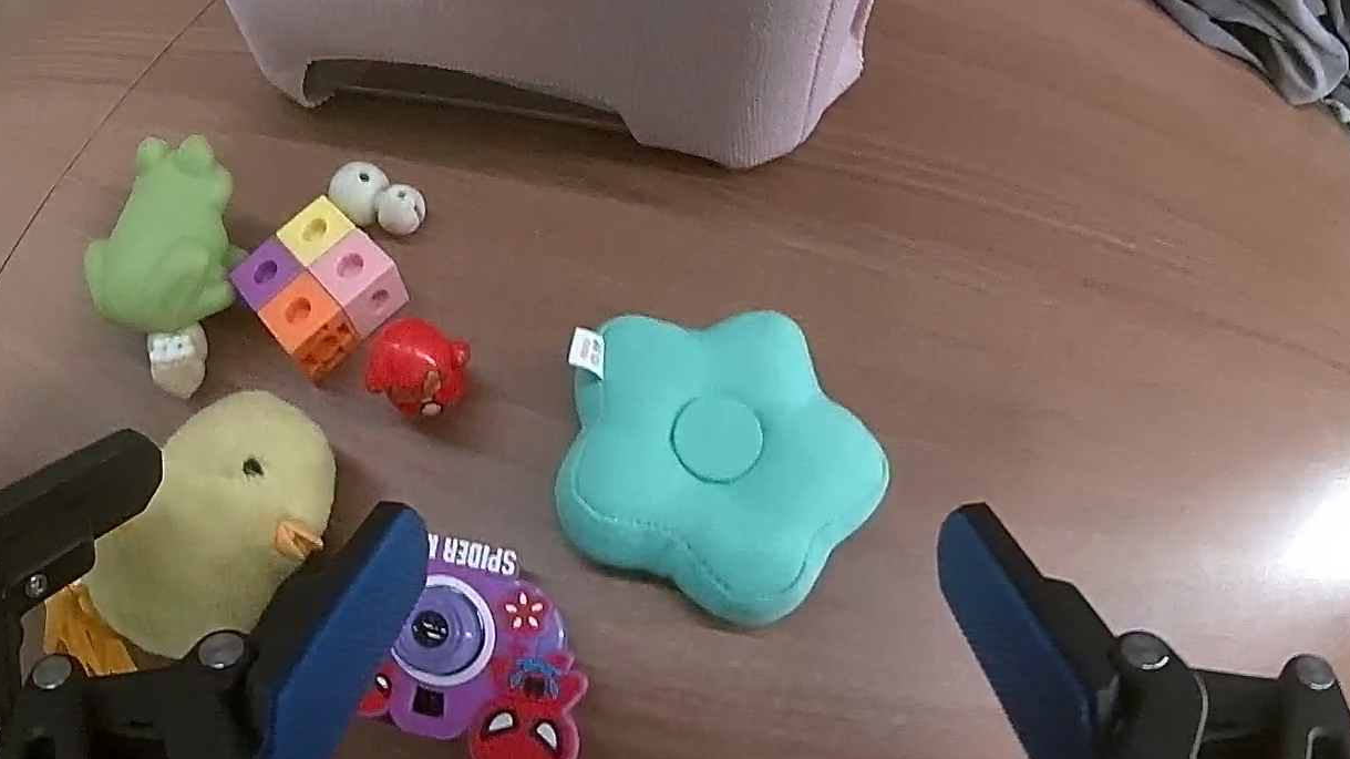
in this photo, which way does the teal flower cushion near (711, 469) have to slide to end up at the yellow duck: right or left?
Answer: Left
Is the teal flower cushion near (711, 469) less than 4 centimeters in width?
Answer: No
